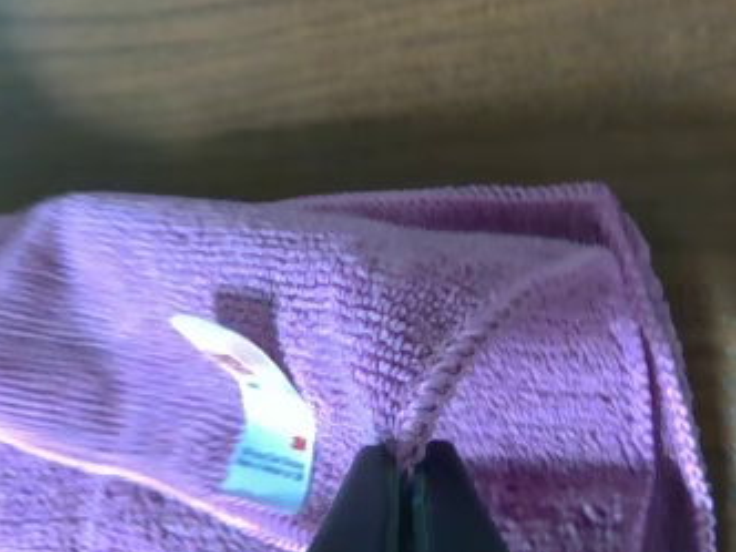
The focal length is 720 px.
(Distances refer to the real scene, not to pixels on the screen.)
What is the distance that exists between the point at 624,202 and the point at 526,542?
0.069 meters

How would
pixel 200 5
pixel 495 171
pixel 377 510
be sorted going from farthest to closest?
pixel 200 5 → pixel 495 171 → pixel 377 510

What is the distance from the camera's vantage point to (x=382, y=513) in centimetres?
7.7

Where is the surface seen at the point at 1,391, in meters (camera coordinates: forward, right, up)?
(0.189, -0.094, -0.029)

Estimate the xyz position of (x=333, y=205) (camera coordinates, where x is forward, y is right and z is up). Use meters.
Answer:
(0.179, -0.008, 0.018)

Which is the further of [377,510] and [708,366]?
[708,366]

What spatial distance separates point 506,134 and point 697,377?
0.210 feet

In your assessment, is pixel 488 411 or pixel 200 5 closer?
pixel 488 411

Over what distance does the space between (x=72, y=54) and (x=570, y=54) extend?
0.188 m

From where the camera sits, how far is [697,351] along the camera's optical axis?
13.3 cm

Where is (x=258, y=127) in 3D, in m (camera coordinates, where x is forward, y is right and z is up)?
(0.202, -0.031, 0.042)

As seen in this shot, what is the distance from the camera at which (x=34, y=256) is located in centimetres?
19.0

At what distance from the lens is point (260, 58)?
0.203 metres

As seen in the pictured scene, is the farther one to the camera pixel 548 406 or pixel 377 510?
pixel 548 406

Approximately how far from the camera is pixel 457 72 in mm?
165

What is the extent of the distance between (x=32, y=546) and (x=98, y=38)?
164mm

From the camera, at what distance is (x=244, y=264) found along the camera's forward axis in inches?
5.67

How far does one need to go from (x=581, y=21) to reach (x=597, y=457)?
0.089 metres

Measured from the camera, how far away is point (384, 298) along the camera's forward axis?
11.4 cm

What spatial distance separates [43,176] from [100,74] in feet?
0.153

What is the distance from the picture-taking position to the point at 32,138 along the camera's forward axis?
272mm

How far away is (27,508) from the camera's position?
212 mm

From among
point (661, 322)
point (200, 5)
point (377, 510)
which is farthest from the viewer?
point (200, 5)
